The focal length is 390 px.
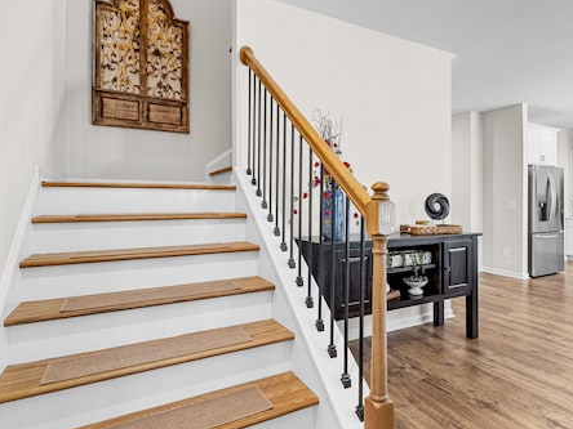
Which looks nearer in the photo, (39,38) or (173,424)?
(173,424)

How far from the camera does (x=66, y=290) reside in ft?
6.06

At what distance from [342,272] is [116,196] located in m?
1.44

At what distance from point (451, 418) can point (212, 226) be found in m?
1.67

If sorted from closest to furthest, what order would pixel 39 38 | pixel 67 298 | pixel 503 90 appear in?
pixel 67 298 → pixel 39 38 → pixel 503 90

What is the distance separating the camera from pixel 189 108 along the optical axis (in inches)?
160

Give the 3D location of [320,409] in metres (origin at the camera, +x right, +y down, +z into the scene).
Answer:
(0.14, 0.76, 1.55)

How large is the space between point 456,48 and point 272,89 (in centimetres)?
235

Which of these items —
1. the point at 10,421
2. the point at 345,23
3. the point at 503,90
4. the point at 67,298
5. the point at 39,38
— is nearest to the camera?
the point at 10,421

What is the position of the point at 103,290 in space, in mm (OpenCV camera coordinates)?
(-822, 344, 1906)

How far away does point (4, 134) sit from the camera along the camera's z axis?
1.65 m

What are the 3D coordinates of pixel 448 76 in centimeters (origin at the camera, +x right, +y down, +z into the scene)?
(161, -137, 368)

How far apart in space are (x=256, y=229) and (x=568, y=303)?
3878 millimetres

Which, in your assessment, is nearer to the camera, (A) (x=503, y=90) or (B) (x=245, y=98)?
(B) (x=245, y=98)

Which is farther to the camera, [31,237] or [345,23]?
[345,23]

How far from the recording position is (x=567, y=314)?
12.0 feet

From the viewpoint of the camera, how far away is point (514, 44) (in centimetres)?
335

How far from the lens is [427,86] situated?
357 cm

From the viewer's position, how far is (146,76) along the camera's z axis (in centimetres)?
387

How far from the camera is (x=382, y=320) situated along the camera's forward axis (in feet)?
4.32

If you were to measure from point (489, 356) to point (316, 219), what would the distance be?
1622 mm

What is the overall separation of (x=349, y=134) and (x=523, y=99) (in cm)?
356

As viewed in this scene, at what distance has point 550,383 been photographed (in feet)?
7.60
